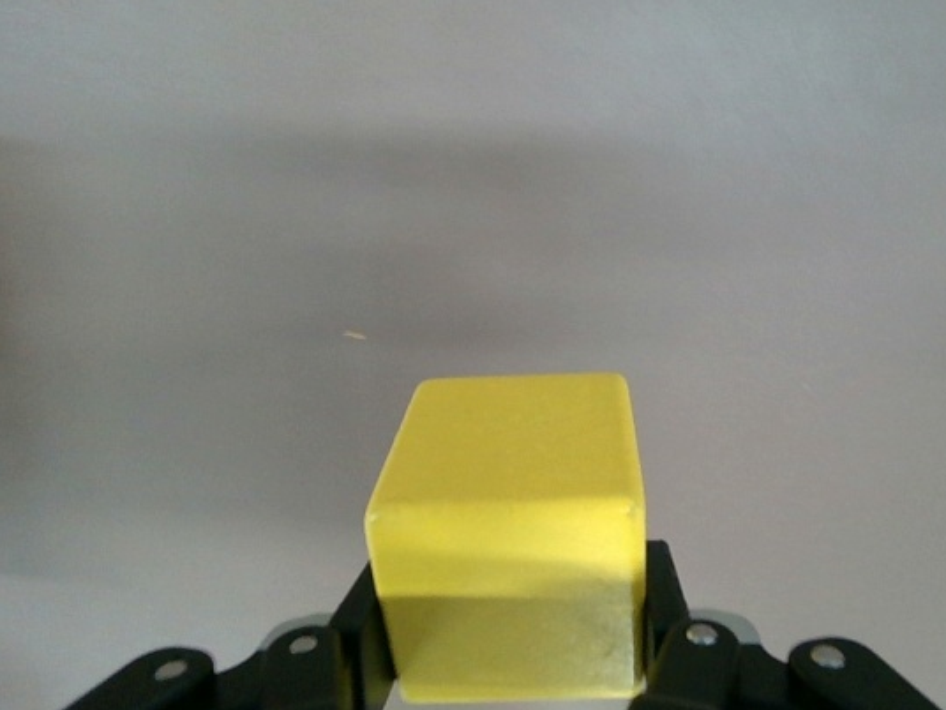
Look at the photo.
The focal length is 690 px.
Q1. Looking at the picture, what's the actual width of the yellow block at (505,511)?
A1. 4.9 cm

